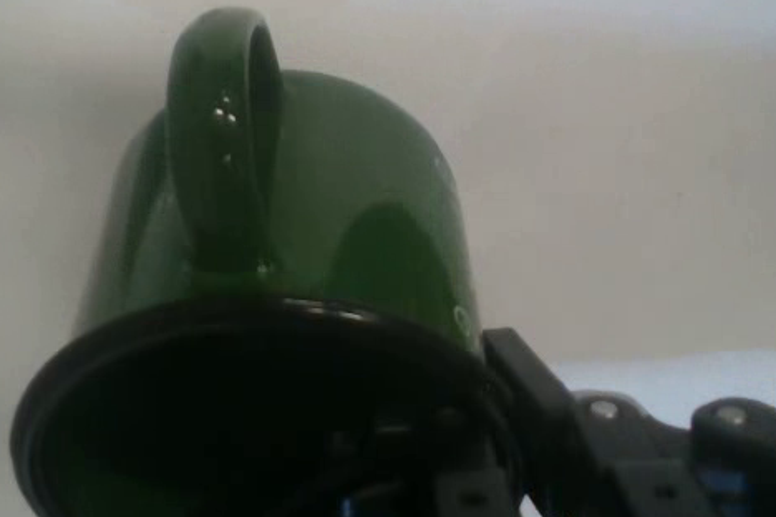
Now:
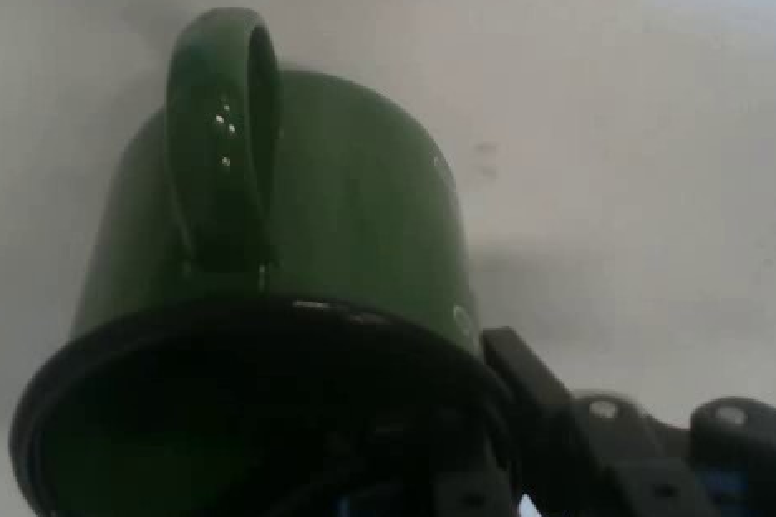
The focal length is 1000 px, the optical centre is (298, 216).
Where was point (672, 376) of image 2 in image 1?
[568, 290]
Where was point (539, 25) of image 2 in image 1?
[431, 31]
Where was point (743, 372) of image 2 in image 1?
[621, 281]
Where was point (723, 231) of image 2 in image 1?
[586, 171]
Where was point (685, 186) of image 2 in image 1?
[553, 139]
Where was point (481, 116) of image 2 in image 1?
[399, 100]
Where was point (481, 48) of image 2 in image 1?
[392, 51]
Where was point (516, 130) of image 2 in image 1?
[425, 108]
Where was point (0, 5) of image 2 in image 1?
[53, 50]
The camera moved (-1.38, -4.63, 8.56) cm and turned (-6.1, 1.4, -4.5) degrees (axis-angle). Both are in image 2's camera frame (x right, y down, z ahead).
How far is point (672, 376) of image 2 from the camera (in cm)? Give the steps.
In image 1: (568, 290)
Lens distortion: small
Corrected for the turn = (568, 290) rotated by (6.1, -1.4, 4.5) degrees = (539, 203)
Parallax in y = 203 - 376 = -173 px
Pixels from centre = 203 - 216 = -13 px
Depth = (focal length * move down - pixels from centre * move ahead) / parallax = (1000 * (-4.63) - (-13) * 8.56) / (-173) = (-4630 - (-111.28)) / (-173) = -4518.72 / (-173) = 26.1 cm
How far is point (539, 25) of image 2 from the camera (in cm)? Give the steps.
In image 1: (431, 31)
Lens distortion: small
Corrected for the turn = (431, 31) rotated by (6.1, -1.4, 4.5) degrees = (428, -70)
Parallax in x = 428 - 539 = -111 px
Pixels from centre = 428 - 298 = 130 px
Depth = (focal length * move right - pixels from centre * move ahead) / parallax = (1000 * (-1.38) - 130 * 8.56) / (-111) = (-1380 - 1112.8) / (-111) = -2492.8 / (-111) = 22.5 cm
